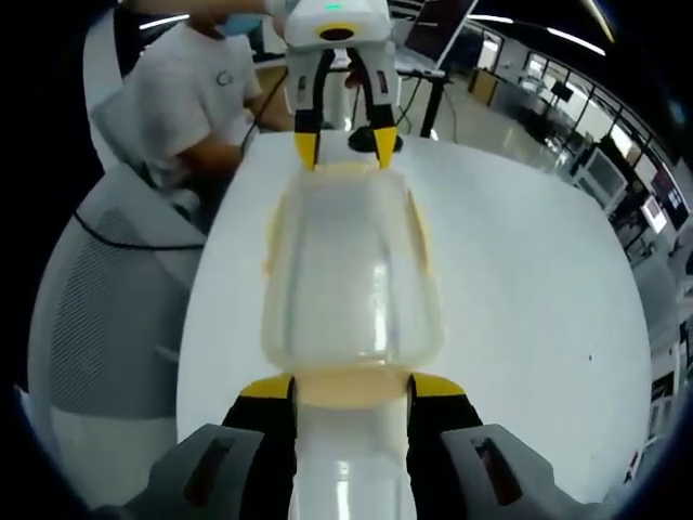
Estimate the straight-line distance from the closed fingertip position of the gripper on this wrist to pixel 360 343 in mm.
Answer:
22

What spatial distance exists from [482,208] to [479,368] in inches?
10.04

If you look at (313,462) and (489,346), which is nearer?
(313,462)

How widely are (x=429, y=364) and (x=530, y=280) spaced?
212mm

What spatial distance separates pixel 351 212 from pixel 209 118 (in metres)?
0.503

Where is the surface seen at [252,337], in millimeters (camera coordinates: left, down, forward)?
(98, 70, 209)

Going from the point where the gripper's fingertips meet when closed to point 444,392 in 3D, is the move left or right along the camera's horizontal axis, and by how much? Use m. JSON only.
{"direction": "right", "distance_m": 0.029}

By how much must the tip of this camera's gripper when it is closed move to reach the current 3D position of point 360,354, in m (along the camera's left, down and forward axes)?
(0.005, 0.003, 0.017)

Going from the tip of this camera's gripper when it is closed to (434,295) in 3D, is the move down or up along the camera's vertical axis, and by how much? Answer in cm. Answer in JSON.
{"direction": "up", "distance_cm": 2.5}

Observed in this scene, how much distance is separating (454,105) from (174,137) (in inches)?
150.86

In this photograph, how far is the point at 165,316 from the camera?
7.80 inches

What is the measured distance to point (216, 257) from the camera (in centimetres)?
25.1

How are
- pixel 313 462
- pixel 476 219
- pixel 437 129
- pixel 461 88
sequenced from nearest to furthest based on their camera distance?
pixel 313 462
pixel 476 219
pixel 437 129
pixel 461 88

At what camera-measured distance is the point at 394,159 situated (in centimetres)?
37.0

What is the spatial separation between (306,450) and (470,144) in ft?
9.029

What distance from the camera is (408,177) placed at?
1.137ft

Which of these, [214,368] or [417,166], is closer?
[214,368]

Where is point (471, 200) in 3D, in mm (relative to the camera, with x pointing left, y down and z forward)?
(-202, -111, 333)

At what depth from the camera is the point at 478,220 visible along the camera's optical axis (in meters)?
0.311

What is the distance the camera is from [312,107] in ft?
0.539

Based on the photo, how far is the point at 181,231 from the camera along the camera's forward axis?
0.768 ft

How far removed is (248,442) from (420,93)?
10.953 feet

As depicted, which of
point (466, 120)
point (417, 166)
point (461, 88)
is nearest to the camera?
point (417, 166)

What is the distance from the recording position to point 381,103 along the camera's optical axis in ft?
0.523

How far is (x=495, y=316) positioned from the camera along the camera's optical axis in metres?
0.233

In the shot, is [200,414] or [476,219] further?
[476,219]

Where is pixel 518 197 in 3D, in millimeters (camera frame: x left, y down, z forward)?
(-343, -143, 361)
